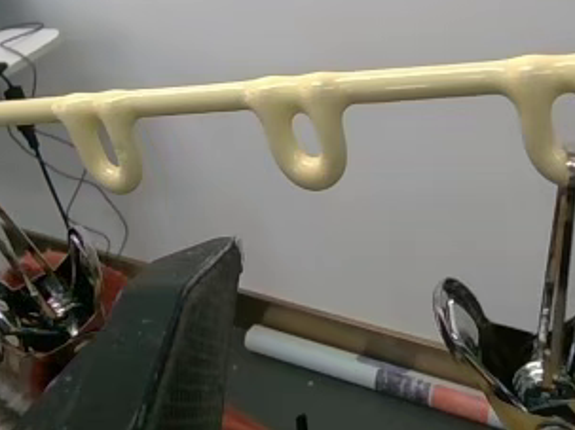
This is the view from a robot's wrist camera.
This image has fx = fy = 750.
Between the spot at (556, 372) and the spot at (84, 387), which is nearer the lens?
The spot at (84, 387).

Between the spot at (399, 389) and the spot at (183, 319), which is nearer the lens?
The spot at (183, 319).

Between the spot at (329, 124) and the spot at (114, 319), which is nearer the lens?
The spot at (114, 319).

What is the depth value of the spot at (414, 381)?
About 114.3 cm.

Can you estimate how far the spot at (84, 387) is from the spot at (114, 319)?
About 1.1 cm.

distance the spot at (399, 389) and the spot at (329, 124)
About 108.8 cm.

